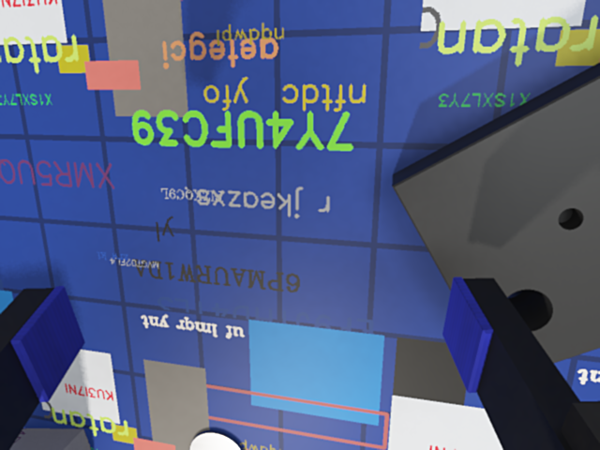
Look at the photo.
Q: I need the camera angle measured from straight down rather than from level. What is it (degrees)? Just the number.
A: 20
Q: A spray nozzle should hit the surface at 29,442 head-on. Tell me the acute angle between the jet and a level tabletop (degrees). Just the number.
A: 0
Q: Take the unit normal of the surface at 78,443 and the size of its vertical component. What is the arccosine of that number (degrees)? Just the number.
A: 90
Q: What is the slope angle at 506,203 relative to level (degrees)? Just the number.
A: 0
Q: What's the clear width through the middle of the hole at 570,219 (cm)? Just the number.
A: 0.6
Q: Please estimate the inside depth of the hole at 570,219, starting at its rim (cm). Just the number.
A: 0.7
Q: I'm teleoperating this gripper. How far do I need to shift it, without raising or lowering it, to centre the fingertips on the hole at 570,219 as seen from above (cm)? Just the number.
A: 7.5
